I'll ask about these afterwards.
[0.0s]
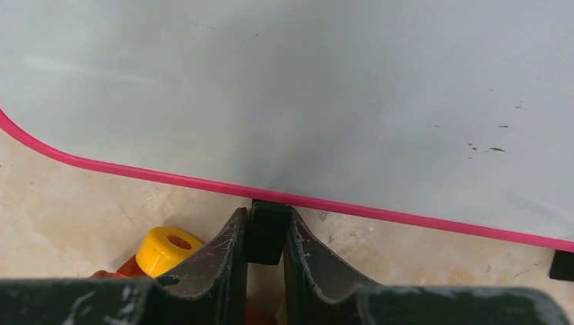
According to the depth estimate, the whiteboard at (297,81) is 14 centimeters from the camera.
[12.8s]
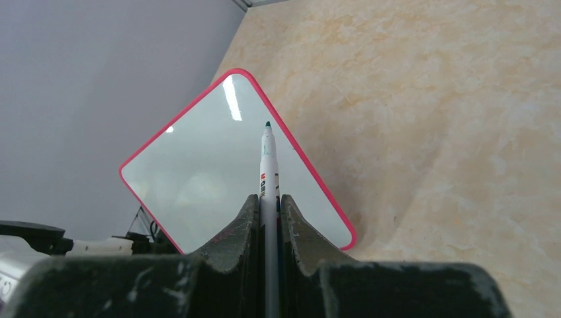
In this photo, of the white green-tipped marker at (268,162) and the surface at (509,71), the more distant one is the surface at (509,71).
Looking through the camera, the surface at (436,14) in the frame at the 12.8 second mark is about 45 centimeters away.
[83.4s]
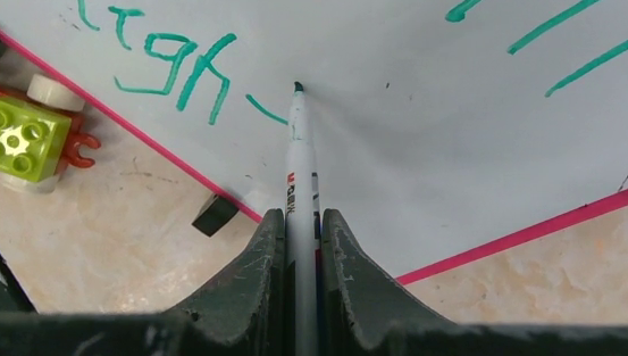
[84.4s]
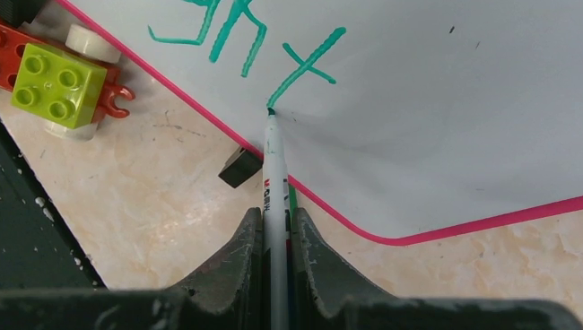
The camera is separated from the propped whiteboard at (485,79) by 12 centimeters.
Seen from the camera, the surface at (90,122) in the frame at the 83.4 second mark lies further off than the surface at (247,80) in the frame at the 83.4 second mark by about 8 centimeters.
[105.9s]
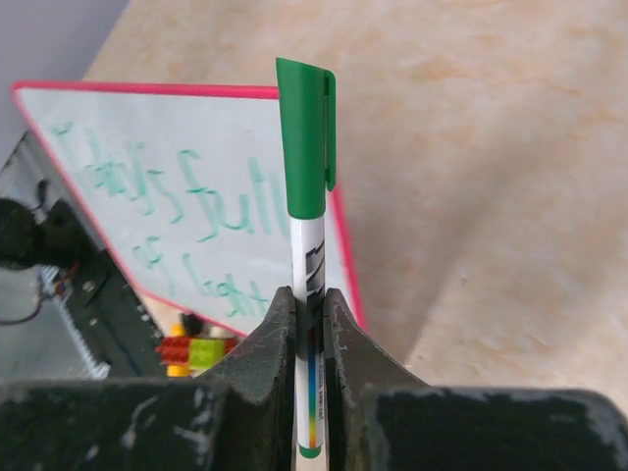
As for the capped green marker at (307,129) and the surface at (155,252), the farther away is the surface at (155,252).
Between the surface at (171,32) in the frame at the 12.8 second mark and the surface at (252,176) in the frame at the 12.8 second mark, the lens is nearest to the surface at (252,176) in the frame at the 12.8 second mark.
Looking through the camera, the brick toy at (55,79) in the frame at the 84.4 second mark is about 18 centimeters away.
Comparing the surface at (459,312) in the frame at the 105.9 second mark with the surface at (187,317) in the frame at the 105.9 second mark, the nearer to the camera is the surface at (459,312) in the frame at the 105.9 second mark.
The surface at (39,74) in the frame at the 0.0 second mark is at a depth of 14 centimeters.
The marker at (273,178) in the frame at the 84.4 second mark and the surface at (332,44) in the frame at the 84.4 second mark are 5 centimeters apart.
